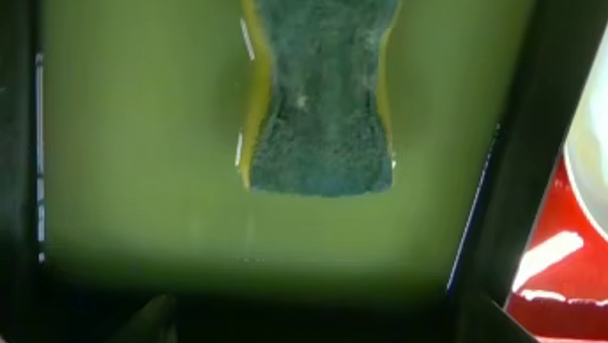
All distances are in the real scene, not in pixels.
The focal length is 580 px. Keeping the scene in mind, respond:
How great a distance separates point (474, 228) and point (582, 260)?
0.207 feet

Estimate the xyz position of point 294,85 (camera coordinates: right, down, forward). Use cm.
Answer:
(-0.3, -2.9, 19.1)

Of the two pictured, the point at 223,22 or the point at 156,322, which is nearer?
the point at 156,322

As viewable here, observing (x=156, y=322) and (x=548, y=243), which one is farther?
(x=548, y=243)

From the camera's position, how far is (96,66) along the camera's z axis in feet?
0.668

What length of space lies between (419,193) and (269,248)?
0.066 m

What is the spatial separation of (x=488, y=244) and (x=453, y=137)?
0.153 feet

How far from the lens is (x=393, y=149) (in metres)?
0.210

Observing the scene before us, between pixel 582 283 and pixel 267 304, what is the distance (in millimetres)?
148

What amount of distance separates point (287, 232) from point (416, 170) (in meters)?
0.059

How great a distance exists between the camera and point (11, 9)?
6.83 inches

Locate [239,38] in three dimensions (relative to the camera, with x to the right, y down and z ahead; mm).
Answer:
(-23, -48, 203)

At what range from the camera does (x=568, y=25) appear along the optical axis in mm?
187

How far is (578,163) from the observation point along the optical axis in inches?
8.82

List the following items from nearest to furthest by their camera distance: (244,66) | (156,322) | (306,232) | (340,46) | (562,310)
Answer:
(156,322), (340,46), (244,66), (306,232), (562,310)

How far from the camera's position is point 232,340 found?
0.241 m

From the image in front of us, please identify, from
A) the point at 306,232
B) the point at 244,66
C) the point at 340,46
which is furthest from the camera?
the point at 306,232

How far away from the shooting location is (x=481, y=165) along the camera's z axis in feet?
0.760

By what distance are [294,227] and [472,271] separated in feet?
0.254

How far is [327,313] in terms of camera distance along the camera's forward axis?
258mm

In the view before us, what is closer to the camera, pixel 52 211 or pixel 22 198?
pixel 22 198

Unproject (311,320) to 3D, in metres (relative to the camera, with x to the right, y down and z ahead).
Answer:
(0.004, 0.065, 0.256)

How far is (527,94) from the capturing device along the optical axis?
0.208 meters
